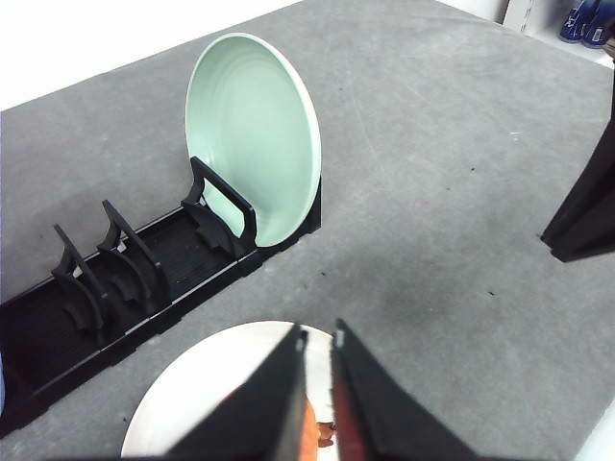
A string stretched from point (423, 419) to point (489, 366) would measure 34.1 cm.
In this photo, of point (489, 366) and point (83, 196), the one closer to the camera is point (489, 366).
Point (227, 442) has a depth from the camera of 7.1 cm.
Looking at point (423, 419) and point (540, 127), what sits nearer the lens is point (423, 419).
